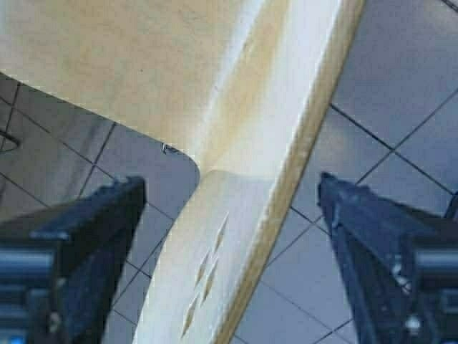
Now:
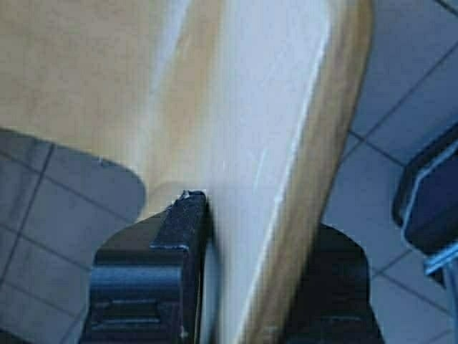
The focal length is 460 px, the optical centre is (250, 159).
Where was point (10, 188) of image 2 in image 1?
[65, 175]
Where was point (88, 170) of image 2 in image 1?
[135, 163]
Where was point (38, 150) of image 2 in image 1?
[93, 141]
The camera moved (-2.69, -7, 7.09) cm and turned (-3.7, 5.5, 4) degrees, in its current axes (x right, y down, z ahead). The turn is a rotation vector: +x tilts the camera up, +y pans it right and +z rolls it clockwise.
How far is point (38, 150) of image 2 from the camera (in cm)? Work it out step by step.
In image 1: (93, 141)
Lens distortion: small
Corrected for the turn = (93, 141) rotated by (3.7, -5.5, -4) degrees = (39, 123)
Parallax in y = 123 − 150 = -27 px
Pixels from centre = 123 − 159 = -36 px
Depth = (focal length × move down − pixels from centre × move ahead) ÷ parallax = (460 × (-7) − (-36) × 7.09) ÷ (-27) = (-3220 − (-255.24)) ÷ (-27) = -2964.76 ÷ (-27) = 109.8 cm
